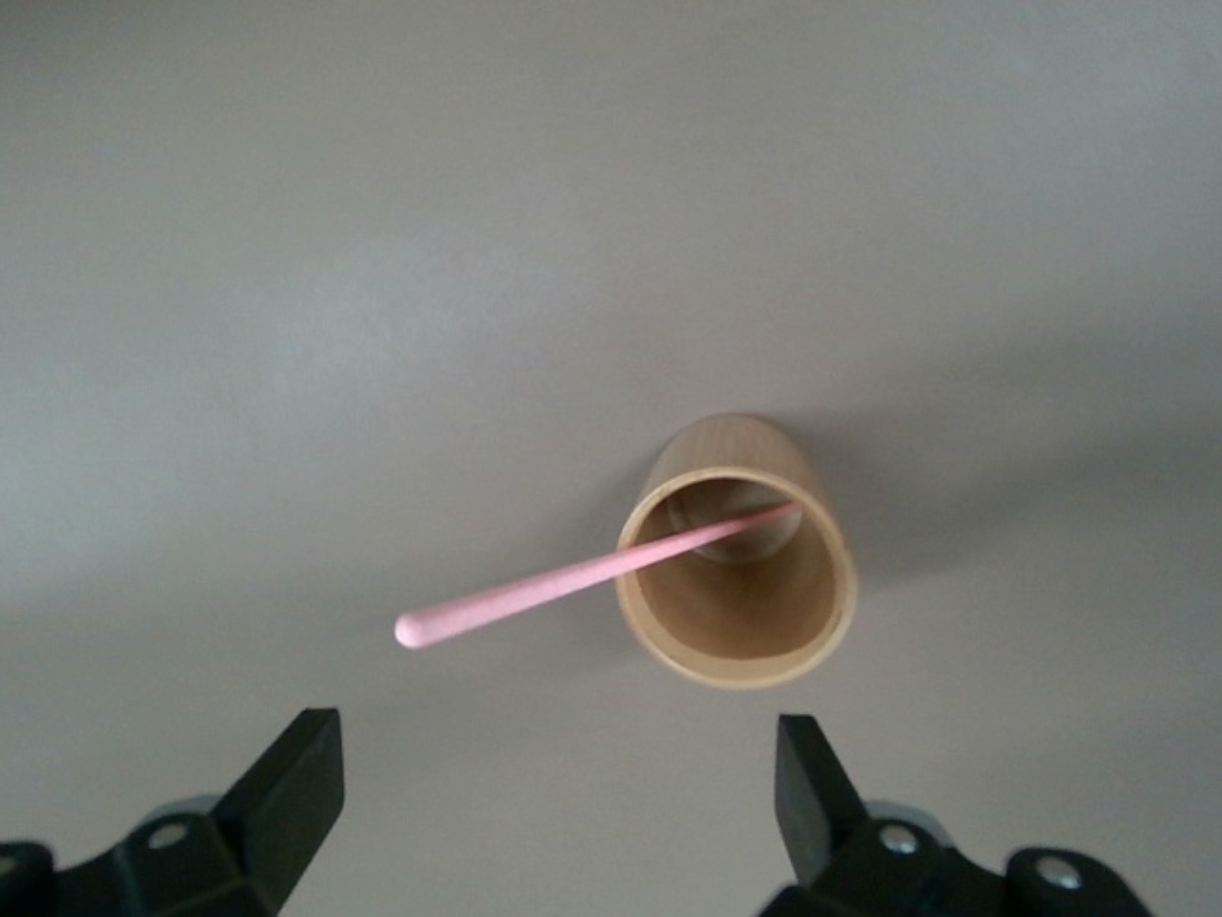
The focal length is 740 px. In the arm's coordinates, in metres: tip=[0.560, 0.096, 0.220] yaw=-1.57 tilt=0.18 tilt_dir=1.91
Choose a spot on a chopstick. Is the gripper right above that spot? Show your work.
Chopstick: at (575, 575)
Going straight down, the gripper lands at: (631, 580)
Gap right in the picture ≈ -0.012 m
Gap up in the picture ≈ 0.013 m
Picture right, in the arm's axes = (cos(yaw), sin(yaw)) = (cos(-1.57), sin(-1.57)) = (0.001, -1.000)
Picture up, in the arm's axes = (-sin(yaw), cos(yaw)) = (1.000, 0.001)
Move = gap right · picture right + gap up · picture up = -0.012 · (0.001, -1.000) + 0.013 · (1.000, 0.001) = (0.013, 0.012) m
Goal = tip + move = (0.560, 0.096) + (0.013, 0.012) = (0.573, 0.108) m
Distance to move = √(0.013² + 0.012²) = 0.018 m
Lined up (within 0.02 m)? 0.018 < 0.02, so yes
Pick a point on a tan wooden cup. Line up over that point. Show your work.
Tan wooden cup: at (736, 558)
Going straight down, the gripper lands at: (631, 580)
Gap right in the picture ≈ 0.036 m
Gap up in the picture ≈ -0.024 m (measured parallel to the ground, though from here the point appears above the landing spot)
Picture right, in the arm's axes = (cos(yaw), sin(yaw)) = (cos(-1.57), sin(-1.57)) = (0.001, -1.000)
Picture up, in the arm's axes = (-sin(yaw), cos(yaw)) = (1.000, 0.001)
Move = gap right · picture right + gap up · picture up = 0.036 · (0.001, -1.000) + (-0.024) · (1.000, 0.001) = (-0.024, -0.036) m
Goal = tip + move = (0.560, 0.096) + (-0.024, -0.036) = (0.536, 0.060) m
Distance to move = √((-0.024)² + (-0.036)²) = 0.043 m
Lined up before the move (within 0.02 m)? 0.043 ≥ 0.02, so no
